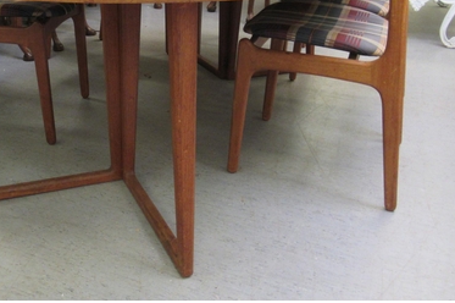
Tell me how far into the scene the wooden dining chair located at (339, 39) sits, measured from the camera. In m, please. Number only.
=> 2.14
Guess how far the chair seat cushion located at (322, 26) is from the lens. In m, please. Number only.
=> 2.22
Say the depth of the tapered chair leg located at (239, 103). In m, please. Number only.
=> 2.27
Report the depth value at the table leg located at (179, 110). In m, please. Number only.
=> 1.81
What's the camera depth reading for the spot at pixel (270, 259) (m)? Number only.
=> 2.00
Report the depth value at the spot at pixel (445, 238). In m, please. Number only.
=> 2.07
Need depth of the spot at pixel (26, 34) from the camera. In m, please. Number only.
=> 2.34
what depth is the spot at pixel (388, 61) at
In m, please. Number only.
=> 2.05
